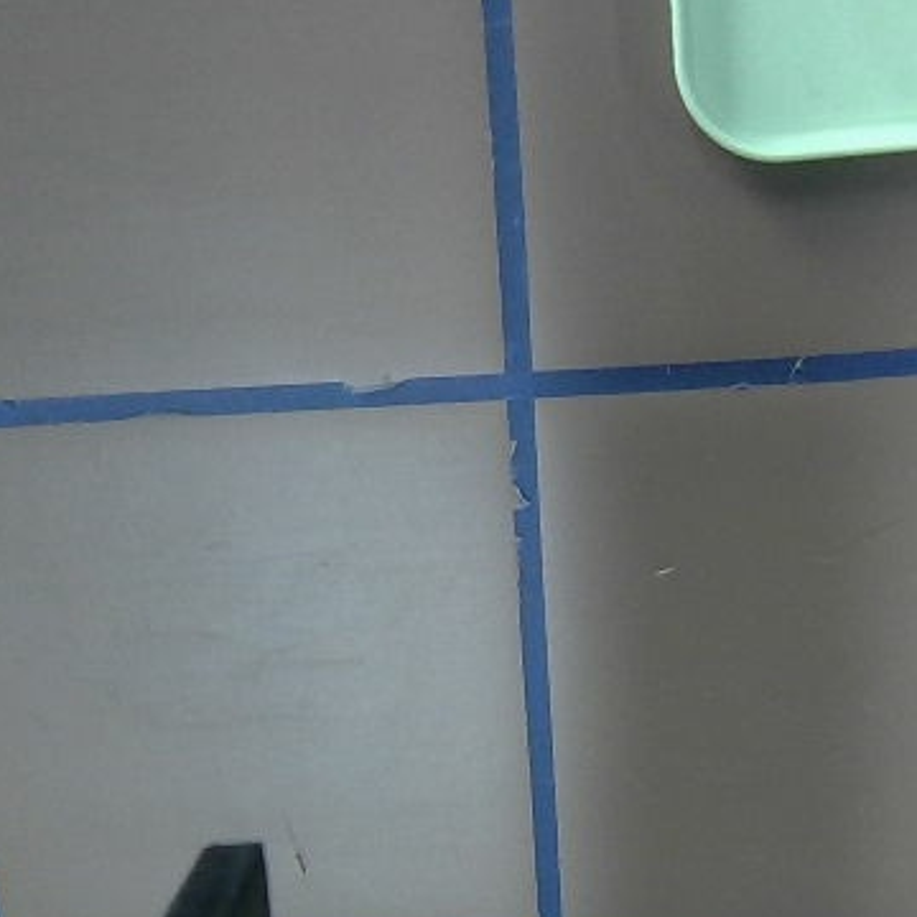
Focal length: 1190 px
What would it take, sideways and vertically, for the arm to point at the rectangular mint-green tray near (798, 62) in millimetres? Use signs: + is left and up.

(-69, 158)

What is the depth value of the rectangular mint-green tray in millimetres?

396

